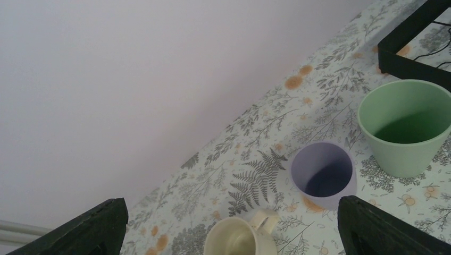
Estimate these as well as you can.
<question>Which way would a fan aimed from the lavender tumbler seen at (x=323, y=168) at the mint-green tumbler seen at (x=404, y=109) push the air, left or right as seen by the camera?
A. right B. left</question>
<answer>A.</answer>
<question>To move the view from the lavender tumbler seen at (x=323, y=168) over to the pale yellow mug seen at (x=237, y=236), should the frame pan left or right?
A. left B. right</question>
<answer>A.</answer>
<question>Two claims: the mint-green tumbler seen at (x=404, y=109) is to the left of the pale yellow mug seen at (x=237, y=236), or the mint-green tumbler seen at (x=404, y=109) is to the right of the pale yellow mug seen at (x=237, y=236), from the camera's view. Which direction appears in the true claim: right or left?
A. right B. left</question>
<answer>A.</answer>
